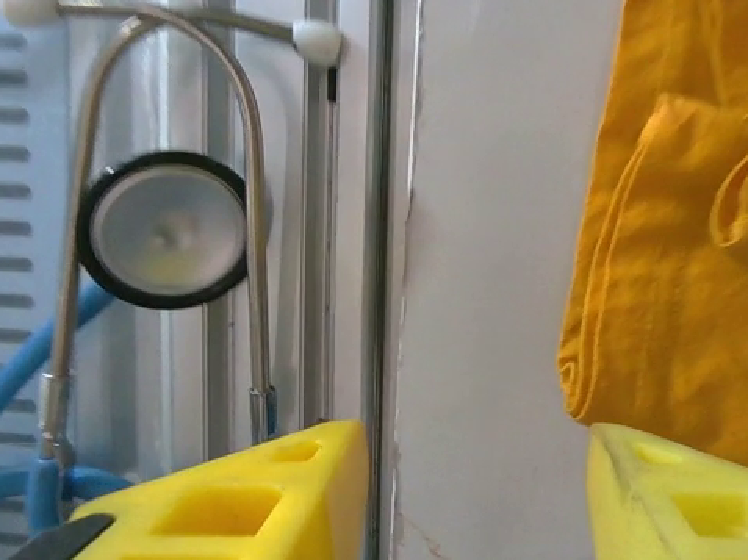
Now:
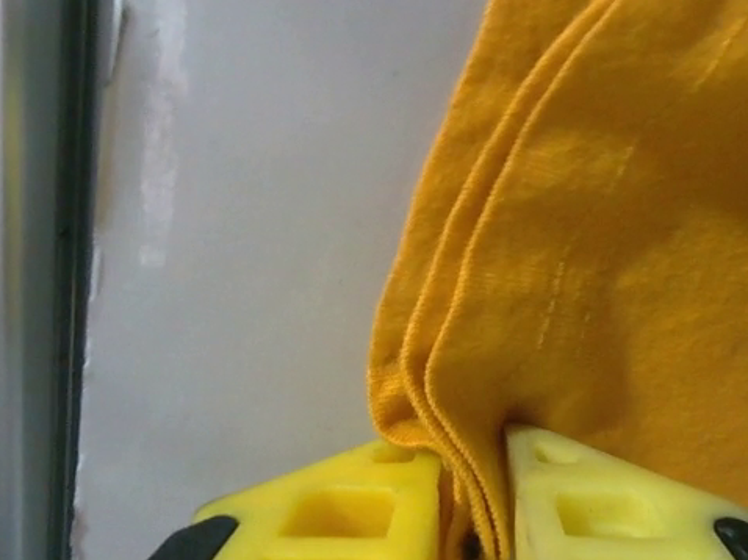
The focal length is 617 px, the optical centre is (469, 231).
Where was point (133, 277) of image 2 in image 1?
[422, 316]
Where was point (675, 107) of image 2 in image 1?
[662, 183]
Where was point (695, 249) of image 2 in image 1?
[701, 253]
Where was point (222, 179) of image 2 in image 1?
[460, 260]
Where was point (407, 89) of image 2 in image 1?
[539, 202]
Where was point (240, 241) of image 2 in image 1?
[470, 290]
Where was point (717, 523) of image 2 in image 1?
on the gripper
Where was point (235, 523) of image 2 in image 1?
on the gripper
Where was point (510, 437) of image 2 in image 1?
on the gripper
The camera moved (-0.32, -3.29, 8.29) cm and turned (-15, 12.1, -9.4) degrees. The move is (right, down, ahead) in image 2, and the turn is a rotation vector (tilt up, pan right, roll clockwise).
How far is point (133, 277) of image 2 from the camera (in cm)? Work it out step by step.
Same point in image 1: (422, 316)
Lens distortion: small
Without the rotation = (422, 316) rotated by (15, -12.1, 9.4) degrees = (286, 133)
Parallax in x = 286 − 133 = 153 px
Pixels from centre = 286 − 469 = -183 px
Depth = (focal length × move right − pixels from centre × move ahead) / parallax = (617 × (-0.32) − (-183) × 8.29) / 153 = (-197.44 − (-1517.07)) / 153 = 1319.63 / 153 = 8.6 cm
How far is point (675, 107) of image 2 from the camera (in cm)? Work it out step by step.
Same point in image 1: (662, 183)
Lens distortion: small
Without the rotation = (662, 183) rotated by (15, -12.1, 9.4) degrees = (550, 42)
Parallax in x = 550 − 675 = -125 px
Pixels from centre = 550 − 469 = 81 px
Depth = (focal length × move right − pixels from centre × move ahead) / parallax = (617 × (-0.32) − 81 × 8.29) / (-125) = (-197.44 − 671.49) / (-125) = -868.93 / (-125) = 7.0 cm
